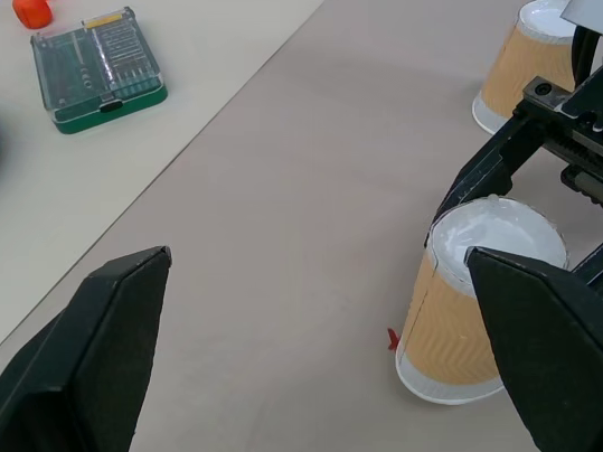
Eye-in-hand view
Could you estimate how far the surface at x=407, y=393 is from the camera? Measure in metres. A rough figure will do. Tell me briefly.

Maybe 0.24 m.

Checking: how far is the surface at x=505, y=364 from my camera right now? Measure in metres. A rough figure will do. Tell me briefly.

About 0.09 m.

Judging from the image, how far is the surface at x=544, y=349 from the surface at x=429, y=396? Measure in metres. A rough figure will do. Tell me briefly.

Looks like 0.17 m.

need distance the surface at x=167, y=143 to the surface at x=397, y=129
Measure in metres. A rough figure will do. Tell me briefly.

About 0.20 m apart.

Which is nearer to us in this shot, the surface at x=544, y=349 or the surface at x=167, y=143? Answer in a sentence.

That would be the surface at x=544, y=349.

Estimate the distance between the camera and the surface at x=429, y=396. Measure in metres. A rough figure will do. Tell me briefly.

About 0.23 m.

